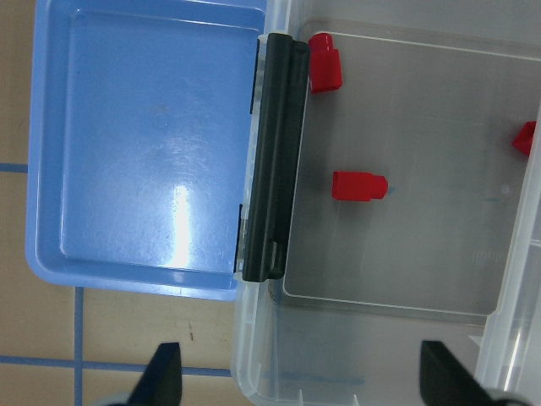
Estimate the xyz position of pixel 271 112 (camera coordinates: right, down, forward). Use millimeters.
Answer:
(-2, -65, 282)

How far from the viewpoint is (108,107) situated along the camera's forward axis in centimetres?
44.6

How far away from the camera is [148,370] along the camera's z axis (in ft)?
0.401

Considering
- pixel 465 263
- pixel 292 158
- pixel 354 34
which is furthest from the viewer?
pixel 465 263

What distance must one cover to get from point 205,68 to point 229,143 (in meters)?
0.088

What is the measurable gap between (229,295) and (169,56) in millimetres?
280

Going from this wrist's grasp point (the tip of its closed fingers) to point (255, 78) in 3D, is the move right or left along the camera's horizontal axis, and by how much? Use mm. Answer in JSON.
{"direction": "left", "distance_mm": 26}

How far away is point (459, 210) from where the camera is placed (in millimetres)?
462

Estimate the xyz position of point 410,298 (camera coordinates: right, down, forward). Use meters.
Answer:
(0.165, 0.116, 0.475)

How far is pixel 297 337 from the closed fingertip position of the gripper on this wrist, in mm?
338

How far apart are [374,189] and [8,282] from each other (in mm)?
445

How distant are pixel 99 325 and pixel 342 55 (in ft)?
1.409

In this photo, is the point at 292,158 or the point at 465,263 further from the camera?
the point at 465,263

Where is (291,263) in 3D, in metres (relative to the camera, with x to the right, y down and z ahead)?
(0.020, 0.073, 0.467)

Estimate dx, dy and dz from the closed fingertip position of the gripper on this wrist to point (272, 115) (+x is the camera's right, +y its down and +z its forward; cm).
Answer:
(-1.3, -12.1, 12.2)

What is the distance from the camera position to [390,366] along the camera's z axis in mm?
487

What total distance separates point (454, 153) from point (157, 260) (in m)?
0.371

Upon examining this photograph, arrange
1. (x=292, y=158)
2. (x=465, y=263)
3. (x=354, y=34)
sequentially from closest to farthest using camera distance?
(x=292, y=158), (x=354, y=34), (x=465, y=263)

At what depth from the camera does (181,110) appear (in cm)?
44.7

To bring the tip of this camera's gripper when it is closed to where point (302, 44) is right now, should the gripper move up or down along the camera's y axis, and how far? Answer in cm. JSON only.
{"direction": "up", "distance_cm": 17.3}

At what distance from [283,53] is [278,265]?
155 millimetres

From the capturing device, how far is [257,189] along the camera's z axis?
288mm

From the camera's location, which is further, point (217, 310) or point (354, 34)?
point (217, 310)

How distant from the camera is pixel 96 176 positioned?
0.454 metres

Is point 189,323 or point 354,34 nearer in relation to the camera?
point 354,34

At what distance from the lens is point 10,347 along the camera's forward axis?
47.8 cm

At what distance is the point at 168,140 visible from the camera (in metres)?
0.451
